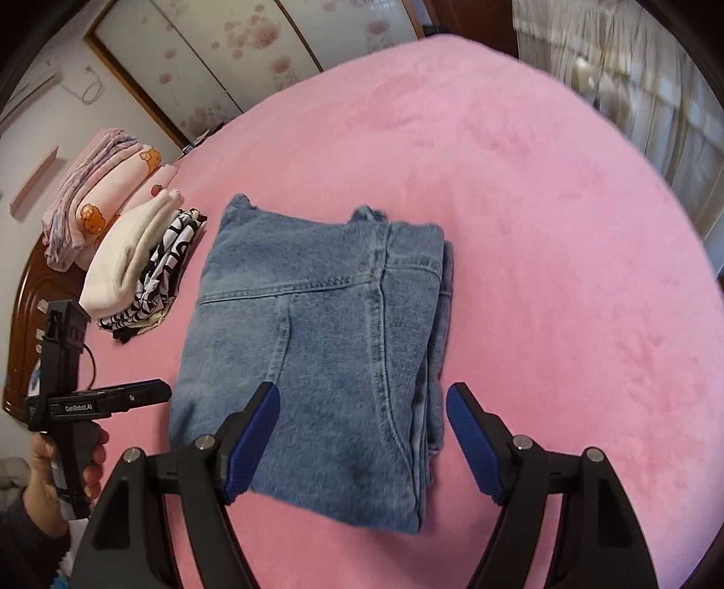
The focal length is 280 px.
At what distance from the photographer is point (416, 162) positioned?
304mm

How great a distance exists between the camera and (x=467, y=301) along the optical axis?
0.200 metres

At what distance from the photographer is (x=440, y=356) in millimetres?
188

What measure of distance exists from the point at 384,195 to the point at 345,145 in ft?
0.591

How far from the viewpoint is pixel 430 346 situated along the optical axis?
0.625 feet

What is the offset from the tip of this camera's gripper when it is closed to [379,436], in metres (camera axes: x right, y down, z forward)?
(0.010, 0.043, 0.035)

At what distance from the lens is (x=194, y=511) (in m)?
0.046

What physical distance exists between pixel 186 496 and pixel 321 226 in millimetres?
261

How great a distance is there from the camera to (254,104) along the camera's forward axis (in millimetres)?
1530

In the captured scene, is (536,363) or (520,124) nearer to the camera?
(536,363)

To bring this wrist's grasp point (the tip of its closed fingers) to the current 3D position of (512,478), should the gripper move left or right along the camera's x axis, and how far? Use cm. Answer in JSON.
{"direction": "right", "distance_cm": 4.2}

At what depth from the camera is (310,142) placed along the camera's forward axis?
0.466m

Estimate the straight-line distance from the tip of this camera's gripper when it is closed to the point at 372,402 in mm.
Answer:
52

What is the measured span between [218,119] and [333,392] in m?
2.444

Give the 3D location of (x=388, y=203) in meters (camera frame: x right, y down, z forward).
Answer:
(0.028, -0.120, 0.290)

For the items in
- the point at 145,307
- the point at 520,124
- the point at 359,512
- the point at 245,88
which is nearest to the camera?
the point at 359,512

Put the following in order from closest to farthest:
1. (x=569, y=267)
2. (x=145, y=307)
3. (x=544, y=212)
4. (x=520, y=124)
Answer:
(x=569, y=267) < (x=544, y=212) < (x=520, y=124) < (x=145, y=307)

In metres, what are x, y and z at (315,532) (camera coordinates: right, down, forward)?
(-0.037, 0.171, 0.162)

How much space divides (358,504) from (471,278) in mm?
186

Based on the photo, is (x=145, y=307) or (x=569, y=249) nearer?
(x=569, y=249)

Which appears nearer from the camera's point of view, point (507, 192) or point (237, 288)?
point (507, 192)

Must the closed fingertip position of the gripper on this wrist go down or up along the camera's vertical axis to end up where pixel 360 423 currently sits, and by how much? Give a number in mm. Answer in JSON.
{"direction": "down", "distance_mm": 37}

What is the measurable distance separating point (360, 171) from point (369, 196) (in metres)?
0.063

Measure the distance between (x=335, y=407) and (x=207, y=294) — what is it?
0.673 feet

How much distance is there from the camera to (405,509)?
0.136 m

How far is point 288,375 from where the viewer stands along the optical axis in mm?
209

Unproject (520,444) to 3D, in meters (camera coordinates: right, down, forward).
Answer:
(0.050, 0.042, 0.070)
